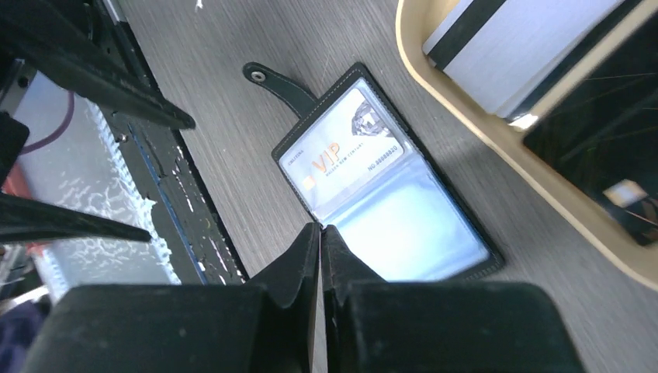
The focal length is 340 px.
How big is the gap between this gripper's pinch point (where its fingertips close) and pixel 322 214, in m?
0.106

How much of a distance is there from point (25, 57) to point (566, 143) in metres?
0.248

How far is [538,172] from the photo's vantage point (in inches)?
6.32

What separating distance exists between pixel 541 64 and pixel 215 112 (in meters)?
0.253

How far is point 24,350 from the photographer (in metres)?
0.788

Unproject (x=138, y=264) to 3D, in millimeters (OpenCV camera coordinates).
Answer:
(-245, 97, 438)

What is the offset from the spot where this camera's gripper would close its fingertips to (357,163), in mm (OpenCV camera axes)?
(25, -37, 81)

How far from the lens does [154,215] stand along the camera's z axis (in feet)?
1.287

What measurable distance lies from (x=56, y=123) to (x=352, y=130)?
495mm

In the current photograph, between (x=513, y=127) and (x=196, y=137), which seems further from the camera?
(x=196, y=137)

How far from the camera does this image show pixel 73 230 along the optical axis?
13.9 cm

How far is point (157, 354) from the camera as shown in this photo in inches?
1.18

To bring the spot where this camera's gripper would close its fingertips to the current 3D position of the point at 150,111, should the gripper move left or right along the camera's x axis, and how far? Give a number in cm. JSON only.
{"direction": "left", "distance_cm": 8.2}

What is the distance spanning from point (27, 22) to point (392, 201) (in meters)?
0.197

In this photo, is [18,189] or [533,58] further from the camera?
[18,189]

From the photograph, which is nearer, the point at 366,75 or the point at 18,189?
the point at 366,75

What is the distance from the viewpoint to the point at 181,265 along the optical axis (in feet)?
1.257

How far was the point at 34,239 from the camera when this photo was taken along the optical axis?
0.158 metres

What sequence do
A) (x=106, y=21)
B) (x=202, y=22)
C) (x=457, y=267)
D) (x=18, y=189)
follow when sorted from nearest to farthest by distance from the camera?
(x=457, y=267) → (x=202, y=22) → (x=106, y=21) → (x=18, y=189)

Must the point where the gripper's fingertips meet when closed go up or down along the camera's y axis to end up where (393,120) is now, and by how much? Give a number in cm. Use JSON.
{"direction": "up", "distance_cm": 6.2}

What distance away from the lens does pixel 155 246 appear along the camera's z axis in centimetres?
40.4

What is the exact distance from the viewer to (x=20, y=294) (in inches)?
32.61

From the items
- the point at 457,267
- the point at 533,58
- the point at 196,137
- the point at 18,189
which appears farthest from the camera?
the point at 18,189

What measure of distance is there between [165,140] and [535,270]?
349 mm

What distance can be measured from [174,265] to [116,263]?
0.488ft

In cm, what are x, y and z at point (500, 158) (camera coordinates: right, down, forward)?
(9.9, -1.8, 18.9)

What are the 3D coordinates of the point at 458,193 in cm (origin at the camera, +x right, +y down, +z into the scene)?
(8.2, 0.1, 20.5)
